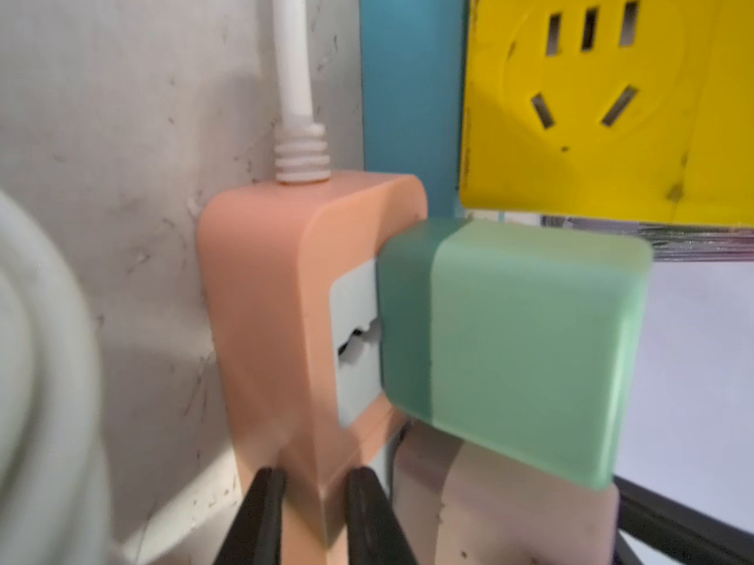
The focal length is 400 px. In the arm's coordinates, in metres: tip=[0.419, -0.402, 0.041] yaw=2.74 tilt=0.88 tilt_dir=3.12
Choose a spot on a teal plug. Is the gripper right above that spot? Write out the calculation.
Teal plug: at (510, 306)
Where the gripper would land: (319, 489)
Error right in the picture ≈ 0.011 m
Error up in the picture ≈ 0.047 m
Picture right, in the arm's axes = (cos(yaw), sin(yaw)) = (cos(2.74), sin(2.74)) = (-0.920, 0.391)
Picture up, in the arm's axes = (-sin(yaw), cos(yaw)) = (-0.391, -0.920)
Move = error right × picture right + error up × picture up = 0.011 × (-0.920, 0.391) + 0.047 × (-0.391, -0.920) = (-0.028, -0.039) m
New position = tip + move = (0.419, -0.402) + (-0.028, -0.039) = (0.391, -0.441) m
Length of the move = √((-0.028)² + (-0.039)²) = 0.048 m
Lined up (within 0.02 m)? 0.048 ≥ 0.02, so no
